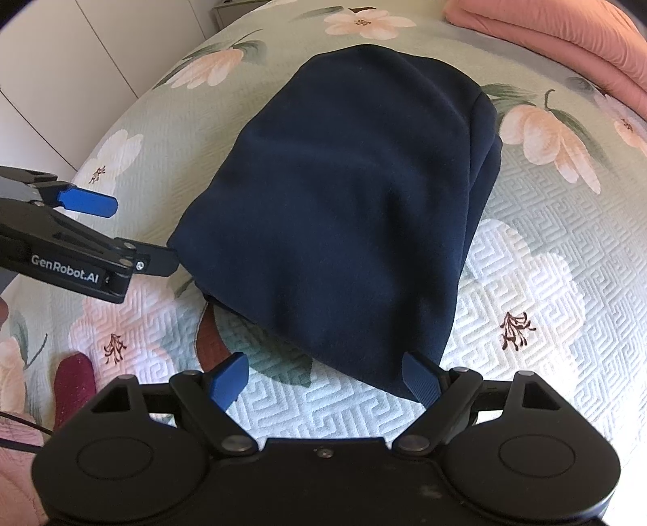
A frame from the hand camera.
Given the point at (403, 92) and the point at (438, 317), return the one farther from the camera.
The point at (403, 92)
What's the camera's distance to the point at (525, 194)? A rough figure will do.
27 cm
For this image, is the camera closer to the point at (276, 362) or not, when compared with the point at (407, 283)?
No
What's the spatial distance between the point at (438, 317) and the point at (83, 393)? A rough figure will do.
35 cm
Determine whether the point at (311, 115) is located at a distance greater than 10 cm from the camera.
Yes
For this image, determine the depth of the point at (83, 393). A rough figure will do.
23 cm
